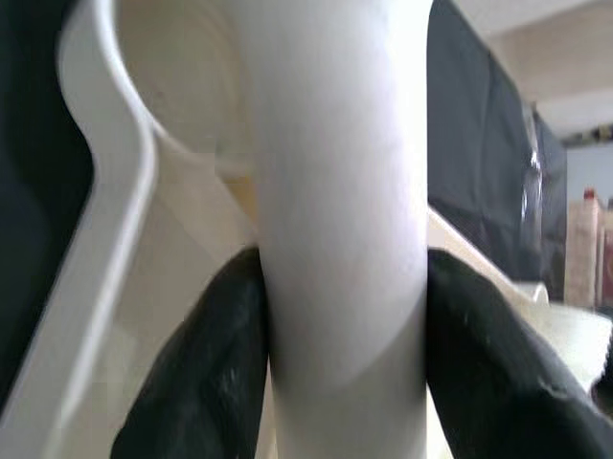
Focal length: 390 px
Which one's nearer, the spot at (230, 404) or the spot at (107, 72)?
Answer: Should be the spot at (230, 404).
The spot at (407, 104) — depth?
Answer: Somewhere near 2.9 inches.
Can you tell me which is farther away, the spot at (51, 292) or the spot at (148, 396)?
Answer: The spot at (51, 292) is the more distant one.
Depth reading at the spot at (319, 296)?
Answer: I'd say 2.9 inches.
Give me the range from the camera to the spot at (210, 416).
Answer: The spot at (210, 416) sits about 2.4 inches away.
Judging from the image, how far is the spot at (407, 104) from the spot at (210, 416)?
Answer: Roughly 2.5 inches.
